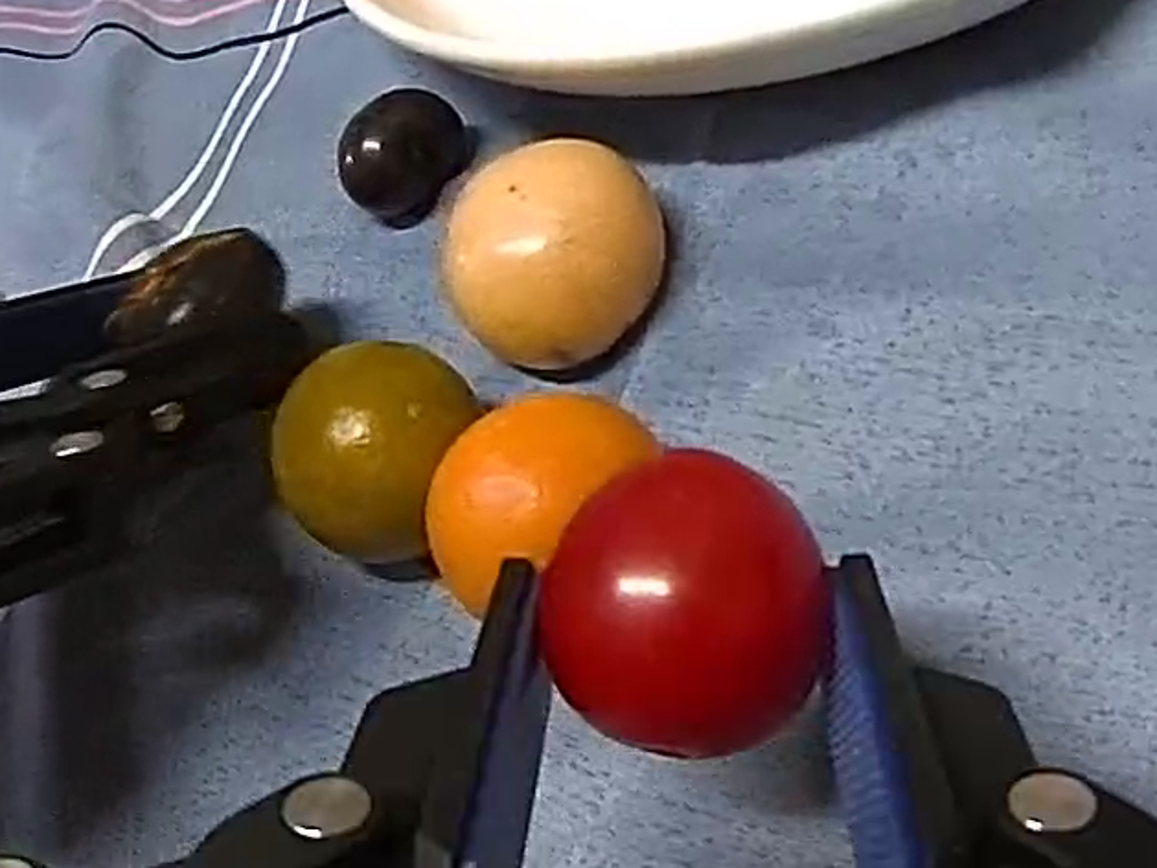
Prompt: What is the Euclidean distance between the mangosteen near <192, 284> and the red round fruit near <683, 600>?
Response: 153 mm.

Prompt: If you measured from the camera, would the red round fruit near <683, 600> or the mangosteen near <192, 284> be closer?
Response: The red round fruit.

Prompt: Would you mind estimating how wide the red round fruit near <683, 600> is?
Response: 29 mm.

